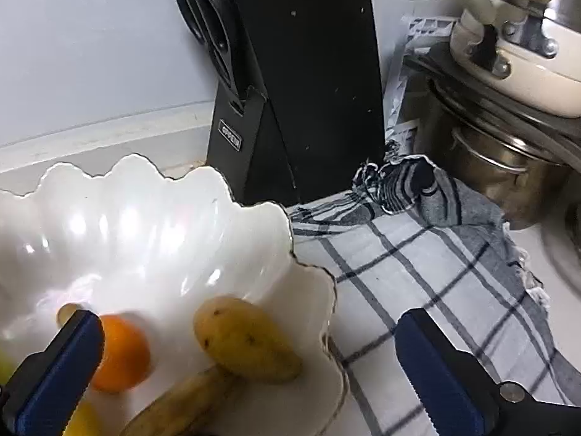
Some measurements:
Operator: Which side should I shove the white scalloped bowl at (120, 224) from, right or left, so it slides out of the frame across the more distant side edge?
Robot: Left.
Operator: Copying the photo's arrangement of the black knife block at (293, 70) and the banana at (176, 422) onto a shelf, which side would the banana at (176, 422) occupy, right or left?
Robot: Left.
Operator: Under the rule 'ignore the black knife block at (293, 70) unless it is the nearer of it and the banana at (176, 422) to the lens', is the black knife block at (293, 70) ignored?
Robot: Yes.
